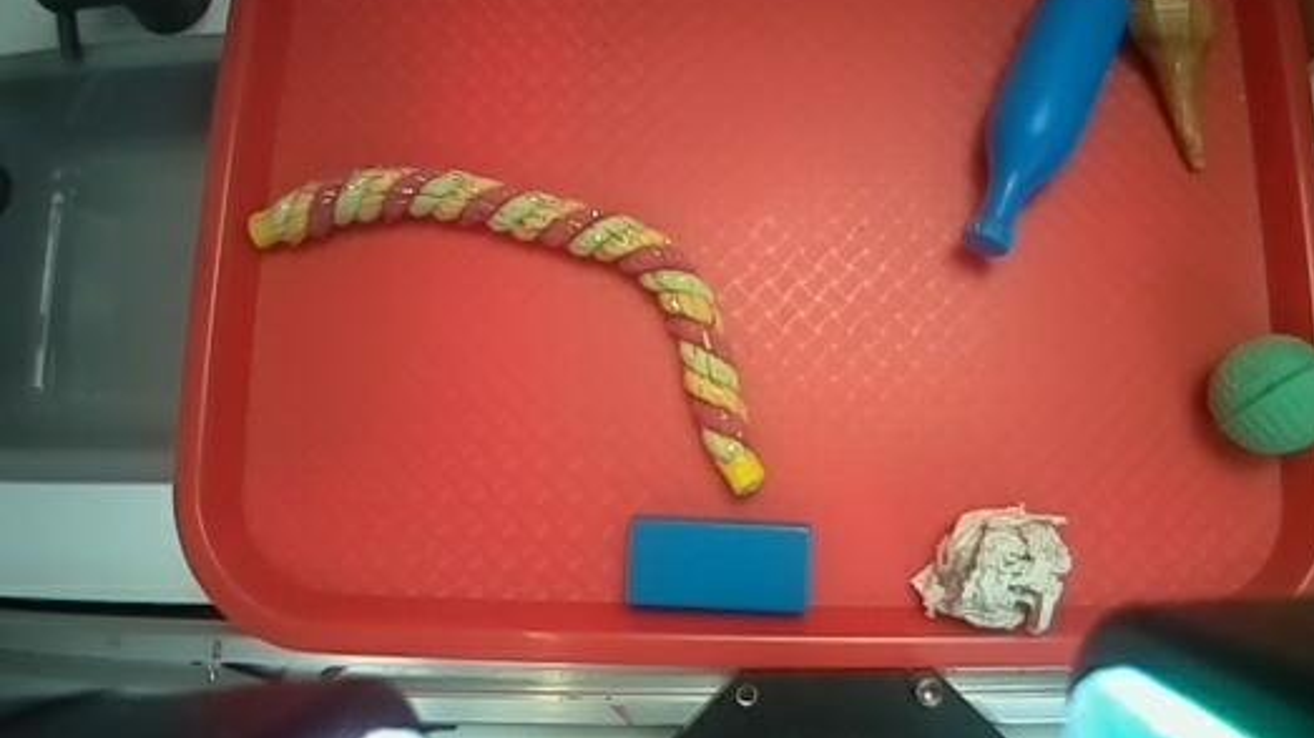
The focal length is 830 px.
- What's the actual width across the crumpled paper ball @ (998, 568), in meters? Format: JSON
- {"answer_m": 0.043}
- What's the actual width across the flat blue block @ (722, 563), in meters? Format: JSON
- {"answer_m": 0.030}
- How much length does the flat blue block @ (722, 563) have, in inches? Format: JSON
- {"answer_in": 2.4}
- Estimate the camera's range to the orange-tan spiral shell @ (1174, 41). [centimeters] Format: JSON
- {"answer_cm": 29.6}
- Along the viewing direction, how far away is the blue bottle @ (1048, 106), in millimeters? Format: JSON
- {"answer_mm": 286}
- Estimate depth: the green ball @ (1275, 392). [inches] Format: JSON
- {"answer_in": 10.5}
